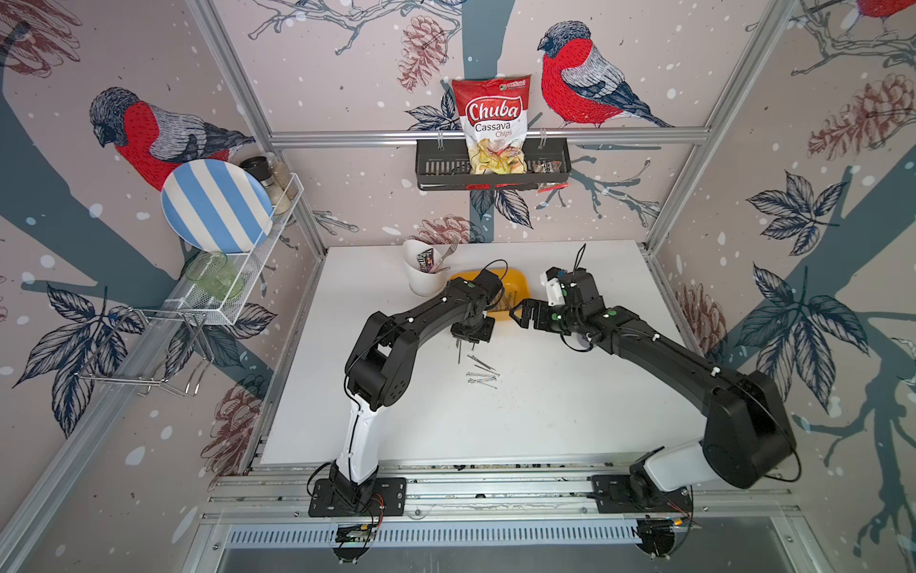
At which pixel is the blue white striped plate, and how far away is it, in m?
(221, 207), 0.745 m
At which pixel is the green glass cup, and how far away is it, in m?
(212, 270), 0.703 m
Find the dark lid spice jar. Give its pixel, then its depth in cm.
(260, 166), 80.9 cm
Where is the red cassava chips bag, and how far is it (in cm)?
(494, 112), 81.6 cm
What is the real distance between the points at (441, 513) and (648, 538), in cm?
42.9
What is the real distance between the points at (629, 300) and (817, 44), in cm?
69.2
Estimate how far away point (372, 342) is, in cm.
55.2
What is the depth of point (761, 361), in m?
0.82
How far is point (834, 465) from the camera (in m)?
0.67
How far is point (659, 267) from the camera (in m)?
1.24
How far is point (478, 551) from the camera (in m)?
0.70
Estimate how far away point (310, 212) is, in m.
1.16
